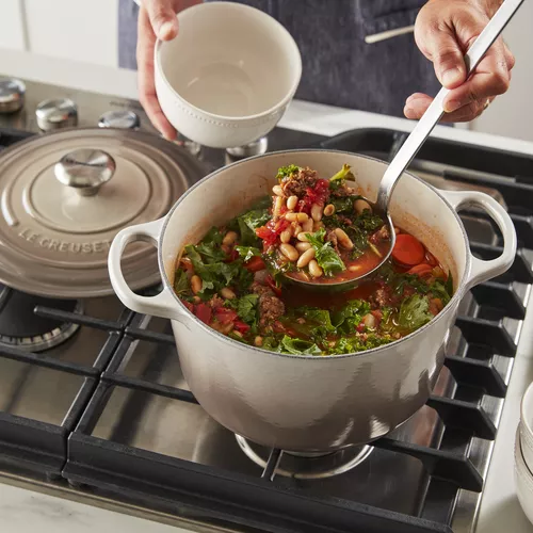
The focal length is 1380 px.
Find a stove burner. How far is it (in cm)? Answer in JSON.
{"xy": [308, 461], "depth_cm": 116.8}
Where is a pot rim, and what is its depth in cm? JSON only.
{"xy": [313, 357], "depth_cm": 101.8}
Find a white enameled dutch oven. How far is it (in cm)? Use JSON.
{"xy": [310, 381], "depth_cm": 103.8}
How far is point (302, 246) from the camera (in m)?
1.193
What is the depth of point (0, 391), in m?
1.210
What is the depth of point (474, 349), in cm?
125.7
